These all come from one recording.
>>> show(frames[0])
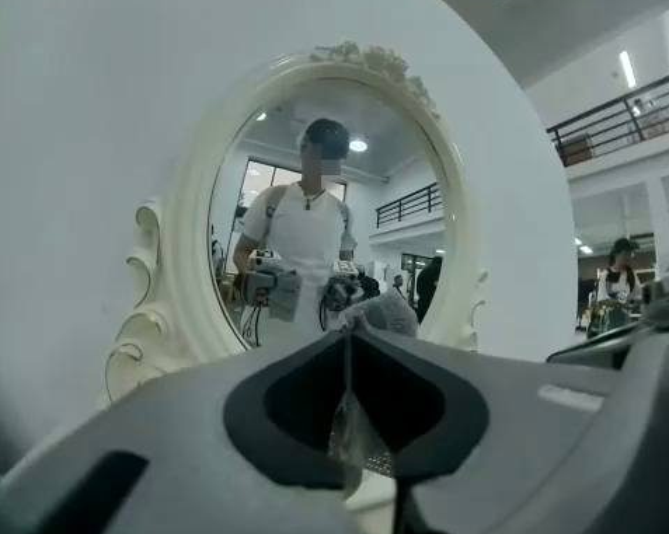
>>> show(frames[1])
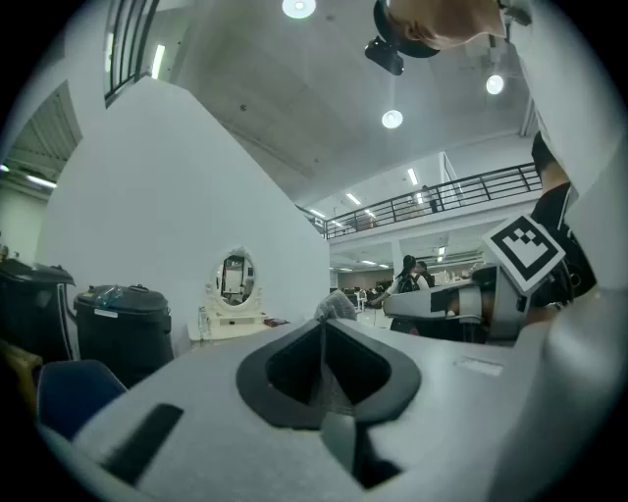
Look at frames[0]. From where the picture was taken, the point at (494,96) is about 20.7 inches away.
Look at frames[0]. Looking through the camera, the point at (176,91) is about 7.7 inches away.
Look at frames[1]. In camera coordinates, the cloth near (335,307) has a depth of 4.5 inches.
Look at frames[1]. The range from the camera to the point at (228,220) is 59.0 inches.
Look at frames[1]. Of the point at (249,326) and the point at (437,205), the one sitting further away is the point at (437,205).
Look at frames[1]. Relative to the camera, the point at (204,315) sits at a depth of 40.8 inches.
